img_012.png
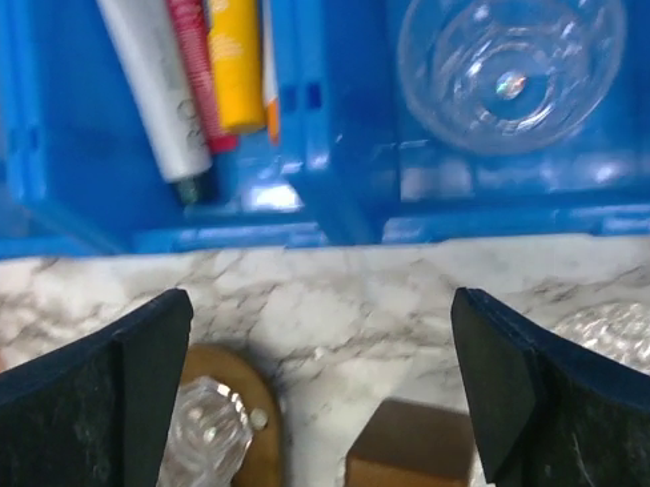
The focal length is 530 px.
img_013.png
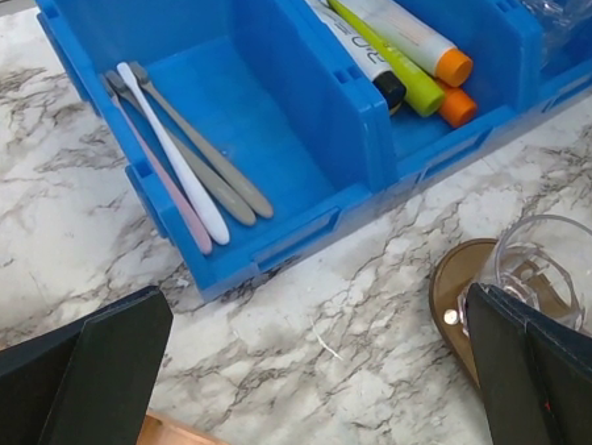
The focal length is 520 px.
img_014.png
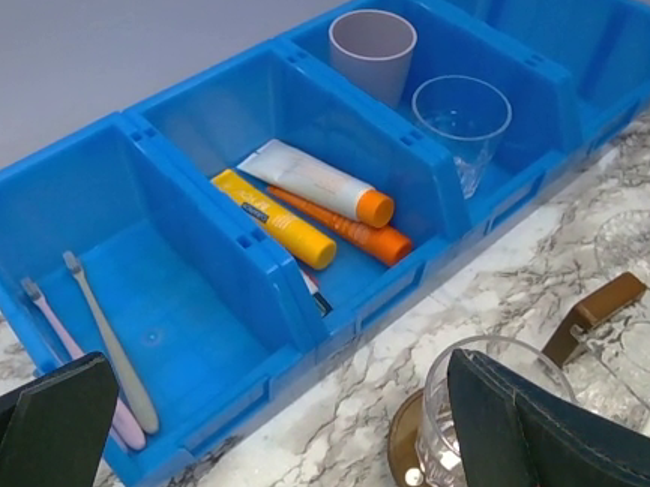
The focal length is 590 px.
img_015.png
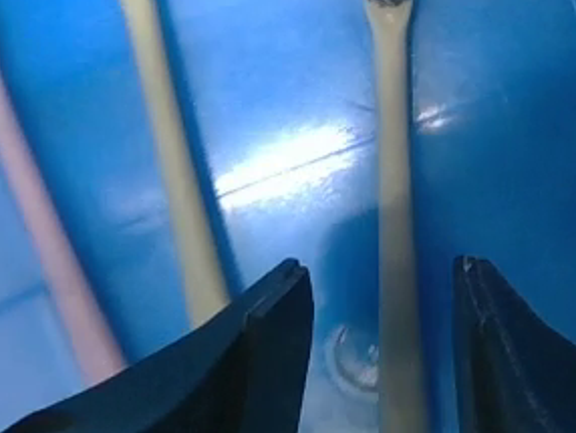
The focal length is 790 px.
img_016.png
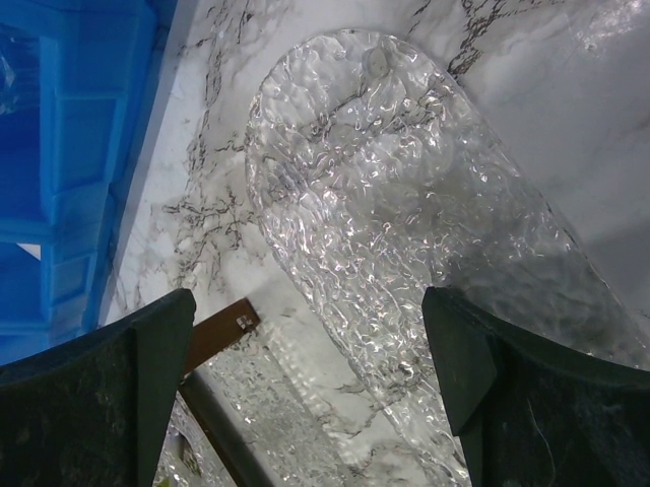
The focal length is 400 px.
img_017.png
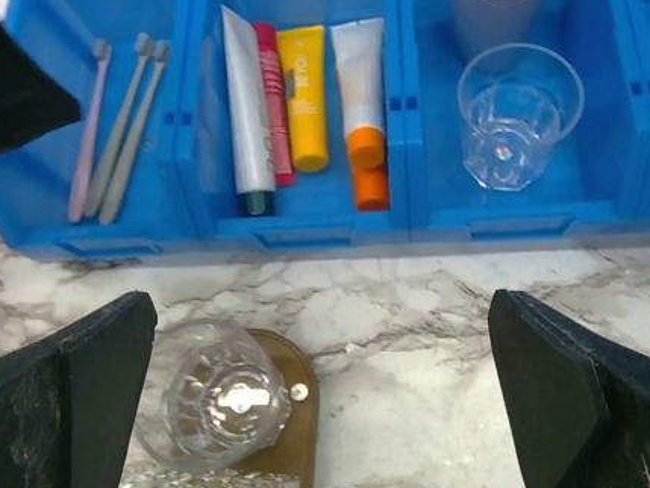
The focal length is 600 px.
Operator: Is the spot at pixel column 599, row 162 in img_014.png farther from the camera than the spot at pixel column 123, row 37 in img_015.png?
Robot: Yes
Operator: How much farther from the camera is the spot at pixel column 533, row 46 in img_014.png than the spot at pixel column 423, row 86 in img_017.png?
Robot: 16.4 centimeters
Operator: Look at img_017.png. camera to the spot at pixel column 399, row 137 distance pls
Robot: 37.5 centimeters
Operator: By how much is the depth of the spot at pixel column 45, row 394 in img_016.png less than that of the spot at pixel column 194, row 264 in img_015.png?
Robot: 9.4 centimeters
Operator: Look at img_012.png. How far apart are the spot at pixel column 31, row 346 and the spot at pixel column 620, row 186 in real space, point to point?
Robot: 44.4 centimeters
